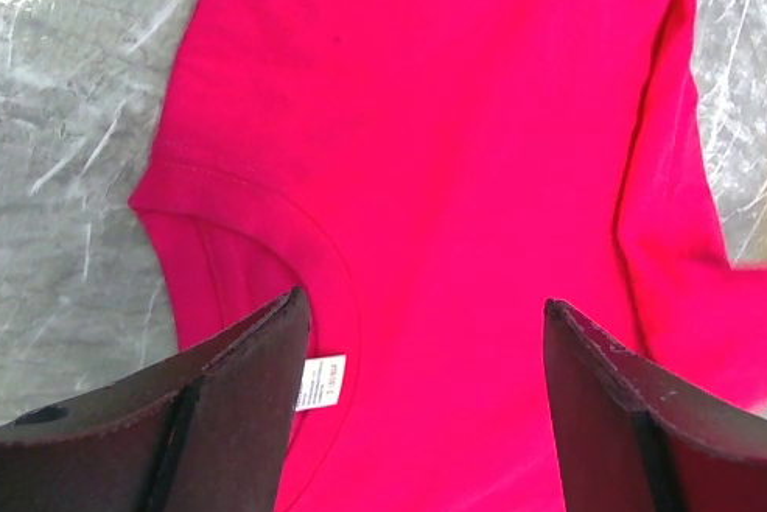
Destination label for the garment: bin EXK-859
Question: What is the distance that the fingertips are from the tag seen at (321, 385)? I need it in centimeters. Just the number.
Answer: 14.2

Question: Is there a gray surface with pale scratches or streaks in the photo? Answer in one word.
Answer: Yes

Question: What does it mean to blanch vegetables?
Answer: Boil them briefly, then cool in ice water

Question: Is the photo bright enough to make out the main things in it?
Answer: Yes, the scene is brightly lit and the main things are easy to make out.

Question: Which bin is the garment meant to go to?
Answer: Bin EXK-859

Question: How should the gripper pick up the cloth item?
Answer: Pinch a fold of the fabric gently and lift slowly so that it doesn't snag or stretch.

